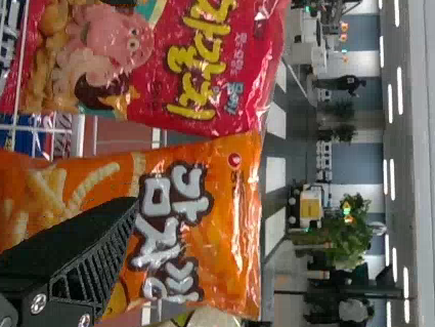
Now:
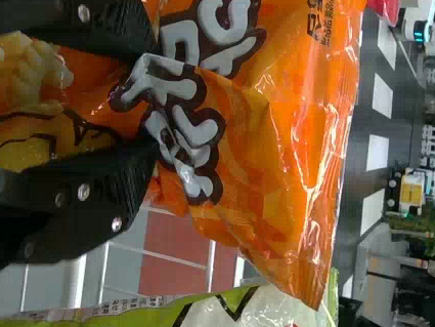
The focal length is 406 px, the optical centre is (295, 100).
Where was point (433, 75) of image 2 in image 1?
[322, 93]
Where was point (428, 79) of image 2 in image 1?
[318, 98]
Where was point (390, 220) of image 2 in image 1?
[293, 237]
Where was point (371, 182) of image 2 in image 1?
[271, 203]
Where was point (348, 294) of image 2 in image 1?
[259, 316]
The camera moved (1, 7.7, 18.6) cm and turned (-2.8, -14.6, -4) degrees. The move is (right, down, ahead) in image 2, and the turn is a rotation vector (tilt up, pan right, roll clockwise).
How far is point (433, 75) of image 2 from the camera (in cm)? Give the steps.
In image 1: (322, 93)
Lens distortion: small
Without the rotation = (322, 93) rotated by (2.8, 14.6, 4) degrees = (431, 78)
Disparity in y = 78 − 75 = 3 px, too small to triangulate
Estimated depth ≈ 720.4 cm
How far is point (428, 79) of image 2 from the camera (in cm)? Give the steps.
In image 1: (318, 98)
Lens distortion: small
Without the rotation = (318, 98) rotated by (2.8, 14.6, 4) degrees = (427, 83)
Disparity in y = 83 − 79 = 4 px, too small to triangulate
Estimated depth ≈ 723.1 cm
